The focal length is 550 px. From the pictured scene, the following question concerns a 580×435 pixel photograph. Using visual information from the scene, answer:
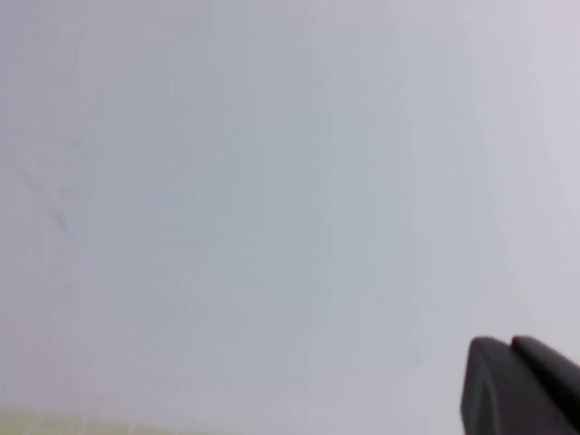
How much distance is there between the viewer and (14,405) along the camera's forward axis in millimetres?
568

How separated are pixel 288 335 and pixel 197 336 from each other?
0.310 ft

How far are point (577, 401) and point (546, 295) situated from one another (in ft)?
1.711

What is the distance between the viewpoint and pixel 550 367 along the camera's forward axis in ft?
0.325

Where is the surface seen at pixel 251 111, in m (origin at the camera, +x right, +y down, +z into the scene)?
(-0.034, -0.110, 0.512)

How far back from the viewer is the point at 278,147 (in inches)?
20.53

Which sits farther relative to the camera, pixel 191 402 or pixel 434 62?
pixel 191 402

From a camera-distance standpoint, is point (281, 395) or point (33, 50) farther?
point (281, 395)

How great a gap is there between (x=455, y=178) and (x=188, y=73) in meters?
0.269

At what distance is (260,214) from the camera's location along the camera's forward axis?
1.762 ft

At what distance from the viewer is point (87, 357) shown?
571mm

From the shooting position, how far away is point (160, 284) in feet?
1.814

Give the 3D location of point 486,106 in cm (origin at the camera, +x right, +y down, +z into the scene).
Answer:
(18.4, -11.4, 51.4)

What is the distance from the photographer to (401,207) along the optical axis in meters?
0.537

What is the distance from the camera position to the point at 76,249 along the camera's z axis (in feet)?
1.776

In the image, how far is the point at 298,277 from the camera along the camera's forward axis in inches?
21.80

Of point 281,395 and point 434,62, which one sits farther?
point 281,395

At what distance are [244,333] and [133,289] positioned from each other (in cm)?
12.0

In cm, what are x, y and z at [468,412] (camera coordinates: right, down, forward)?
(3.8, 3.8, 11.5)

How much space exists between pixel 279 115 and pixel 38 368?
0.357 meters

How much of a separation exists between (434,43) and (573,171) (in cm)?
18.2
